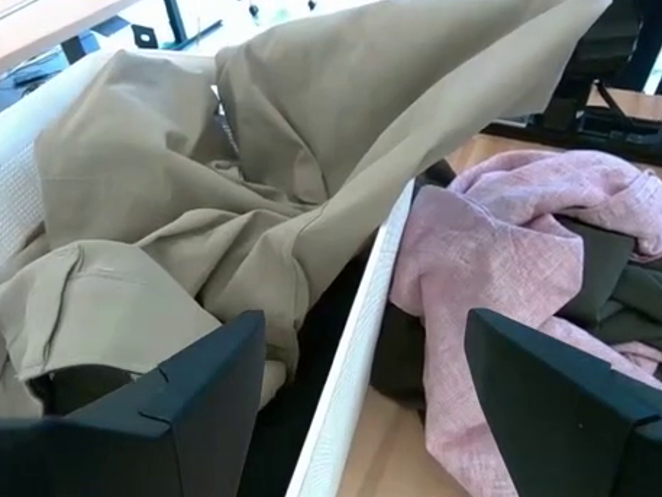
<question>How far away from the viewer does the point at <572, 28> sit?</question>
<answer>Approximately 20.4 cm</answer>
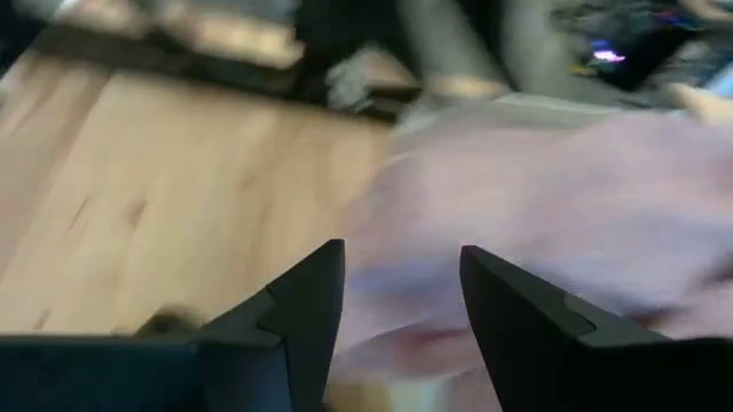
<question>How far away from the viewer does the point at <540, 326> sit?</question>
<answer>Approximately 6.7 cm</answer>
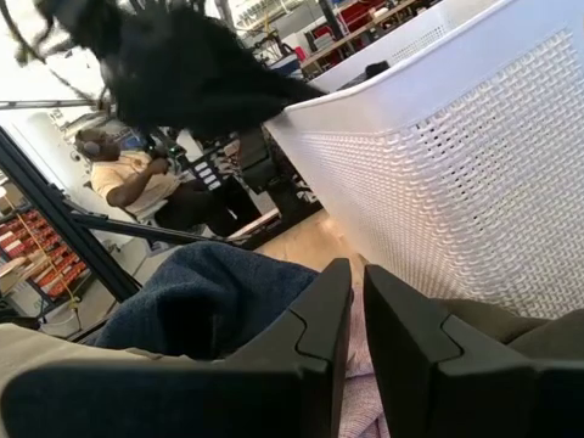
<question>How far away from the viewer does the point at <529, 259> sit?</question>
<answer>Approximately 20.8 cm</answer>
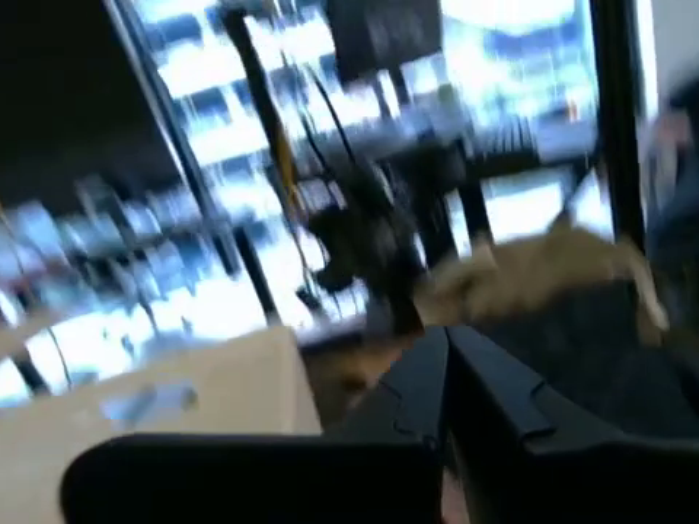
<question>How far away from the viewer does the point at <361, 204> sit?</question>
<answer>Approximately 57.7 cm</answer>
